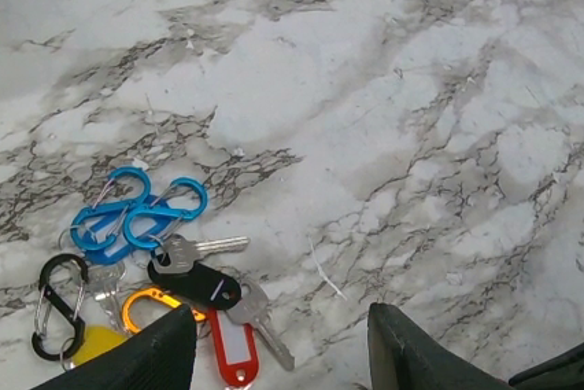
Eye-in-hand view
the orange clip at (148, 293) horizontal side vs hand: left
the small silver key at (180, 256) left-right offset relative to the gripper: left by 6 centimeters
lateral move to align with the red tag at (235, 338): left by 3 centimeters
the orange clip at (148, 293) approach-axis distance ahead of gripper: 7 centimeters
lateral correction for the black clip at (70, 313): left by 10 centimeters
